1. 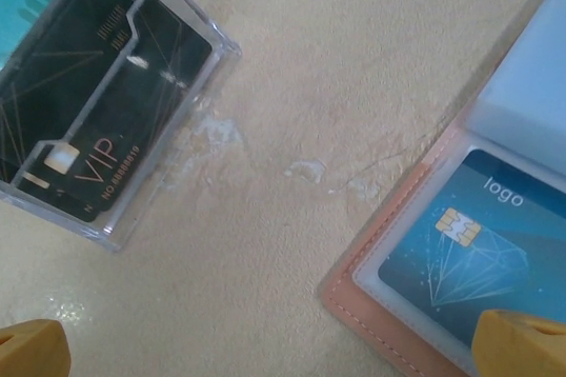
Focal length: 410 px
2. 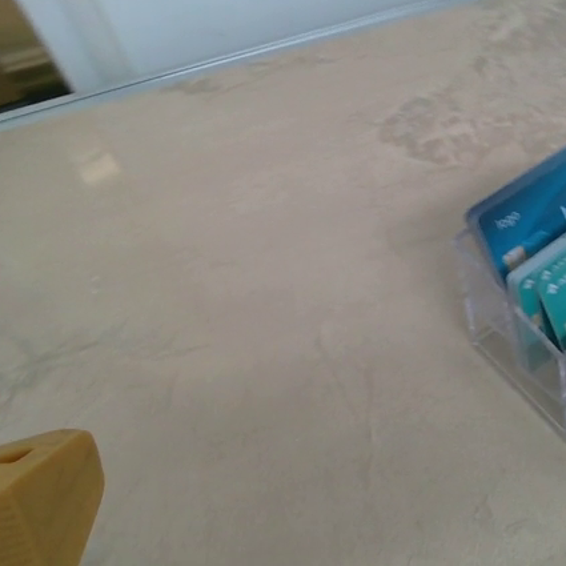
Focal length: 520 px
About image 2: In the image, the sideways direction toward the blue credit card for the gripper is right.
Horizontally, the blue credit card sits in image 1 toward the right.
